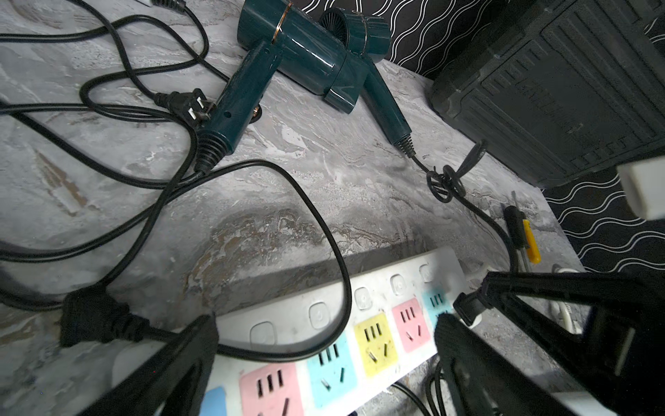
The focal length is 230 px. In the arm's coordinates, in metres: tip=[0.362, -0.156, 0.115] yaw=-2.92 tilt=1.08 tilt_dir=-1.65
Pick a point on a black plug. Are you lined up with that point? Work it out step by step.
Black plug: pixel (95, 318)
Where the gripper would land if lowered vertically: (273, 334)
Error right in the picture ≈ -0.095 m
Error up in the picture ≈ 0.006 m
Picture right, in the arm's axes = (cos(yaw), sin(yaw)) = (cos(-2.92), sin(-2.92)) = (-0.976, -0.220)
Picture up, in the arm's axes = (-sin(yaw), cos(yaw)) = (0.220, -0.976)
Move = error right × picture right + error up × picture up = -0.095 × (-0.976, -0.220) + 0.006 × (0.220, -0.976) = (0.094, 0.015) m
Goal = tip + move = (0.362, -0.156) + (0.094, 0.015) = (0.456, -0.141) m
Length of the move = √(0.094² + 0.015²) = 0.095 m
Lined up (within 0.02 m)? 0.095 ≥ 0.02, so no
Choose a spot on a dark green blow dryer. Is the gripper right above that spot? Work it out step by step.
Dark green blow dryer: pixel (326, 54)
Where the gripper would land if lowered vertically: (273, 334)
Error right in the picture ≈ 0.023 m
Error up in the picture ≈ 0.266 m
Picture right, in the arm's axes = (cos(yaw), sin(yaw)) = (cos(-2.92), sin(-2.92)) = (-0.976, -0.220)
Picture up, in the arm's axes = (-sin(yaw), cos(yaw)) = (0.220, -0.976)
Move = error right × picture right + error up × picture up = 0.023 × (-0.976, -0.220) + 0.266 × (0.220, -0.976) = (0.036, -0.265) m
Goal = tip + move = (0.362, -0.156) + (0.036, -0.265) = (0.398, -0.421) m
Length of the move = √(0.036² + (-0.265)²) = 0.267 m
Lined up (within 0.02 m)? 0.267 ≥ 0.02, so no
